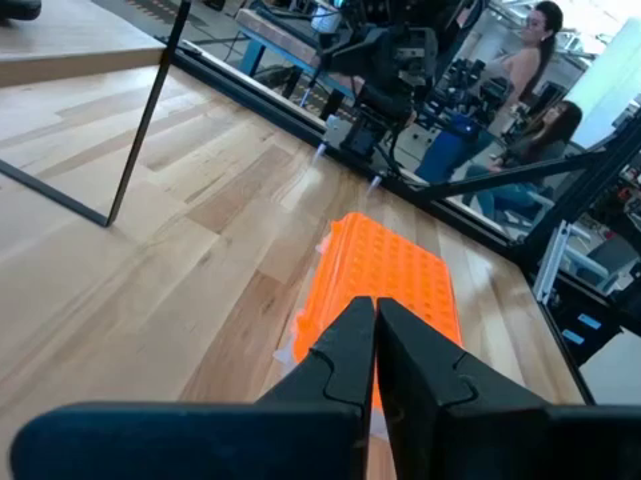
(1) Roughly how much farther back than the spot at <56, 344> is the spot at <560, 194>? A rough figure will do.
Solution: It's 47 centimetres farther away.
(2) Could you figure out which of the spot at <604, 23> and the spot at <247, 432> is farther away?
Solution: The spot at <604, 23> is farther.
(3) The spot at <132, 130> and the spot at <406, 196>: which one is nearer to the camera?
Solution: The closer one is the spot at <132, 130>.
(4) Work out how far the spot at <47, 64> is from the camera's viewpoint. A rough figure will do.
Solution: It's 19 centimetres away.
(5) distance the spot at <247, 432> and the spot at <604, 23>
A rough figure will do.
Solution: They're about 436 centimetres apart.
